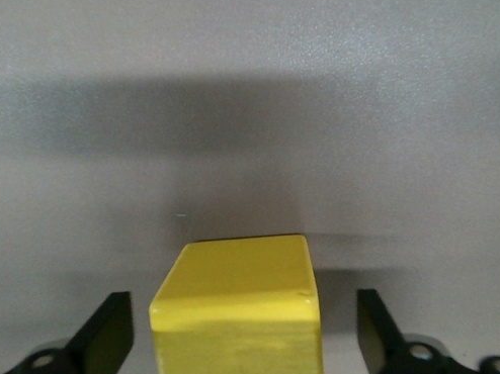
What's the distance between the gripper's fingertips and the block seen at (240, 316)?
Around 2.0 inches
